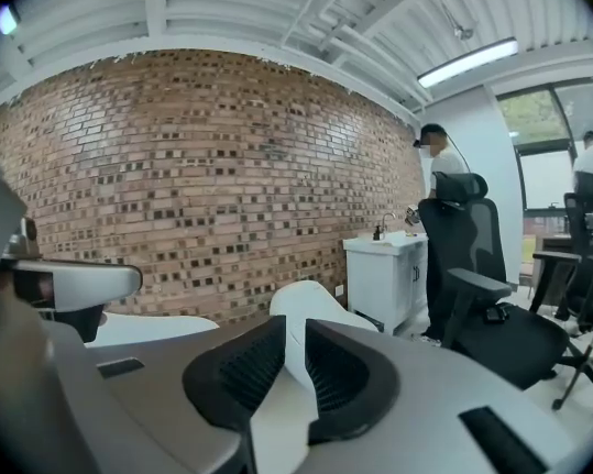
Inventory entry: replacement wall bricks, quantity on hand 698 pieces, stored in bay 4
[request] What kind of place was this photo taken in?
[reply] It looks like an indoor workspace with a brick wall and a white ceiling.
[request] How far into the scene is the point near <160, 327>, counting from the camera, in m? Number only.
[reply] 0.73
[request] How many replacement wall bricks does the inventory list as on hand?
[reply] 698 pieces
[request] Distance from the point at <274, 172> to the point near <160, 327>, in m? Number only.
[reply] 1.22
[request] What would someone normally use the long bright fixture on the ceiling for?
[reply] Lighting the room
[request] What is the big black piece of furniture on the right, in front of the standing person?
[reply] An office chair
